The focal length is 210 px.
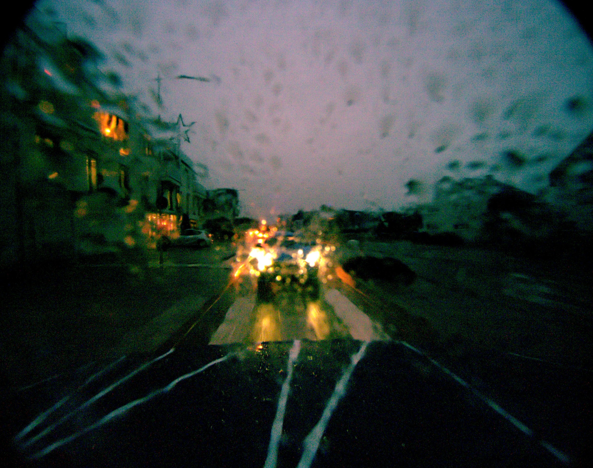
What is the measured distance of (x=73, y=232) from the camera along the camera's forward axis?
860 centimetres

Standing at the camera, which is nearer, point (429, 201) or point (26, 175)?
point (26, 175)

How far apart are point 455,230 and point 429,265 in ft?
90.4

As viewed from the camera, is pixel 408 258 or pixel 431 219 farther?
pixel 431 219

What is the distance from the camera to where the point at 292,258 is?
19.2 ft

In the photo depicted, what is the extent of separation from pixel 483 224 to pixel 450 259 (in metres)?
23.8

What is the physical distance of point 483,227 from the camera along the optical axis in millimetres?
27282

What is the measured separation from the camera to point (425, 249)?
14.5 m

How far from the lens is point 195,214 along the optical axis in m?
29.5

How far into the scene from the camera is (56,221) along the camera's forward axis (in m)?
9.45

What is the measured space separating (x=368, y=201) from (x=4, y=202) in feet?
43.3

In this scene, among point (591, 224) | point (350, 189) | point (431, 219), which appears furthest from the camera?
point (431, 219)

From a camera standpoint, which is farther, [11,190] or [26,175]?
[26,175]

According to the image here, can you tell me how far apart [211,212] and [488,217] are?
149 feet

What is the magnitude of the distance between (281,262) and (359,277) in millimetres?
2740

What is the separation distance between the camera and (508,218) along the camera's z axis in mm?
28737

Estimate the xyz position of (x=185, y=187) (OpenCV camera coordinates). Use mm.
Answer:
(-13717, -5931, 25573)

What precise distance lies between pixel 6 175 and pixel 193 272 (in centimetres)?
761

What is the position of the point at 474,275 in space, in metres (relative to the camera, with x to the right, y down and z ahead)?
(5.96, 1.34, 7.02)

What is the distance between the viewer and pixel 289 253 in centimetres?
620

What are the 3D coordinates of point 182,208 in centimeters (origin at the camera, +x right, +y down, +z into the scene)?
(-1357, -323, 2449)

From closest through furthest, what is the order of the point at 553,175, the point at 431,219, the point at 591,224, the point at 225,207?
1. the point at 591,224
2. the point at 553,175
3. the point at 431,219
4. the point at 225,207

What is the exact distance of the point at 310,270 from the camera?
571cm
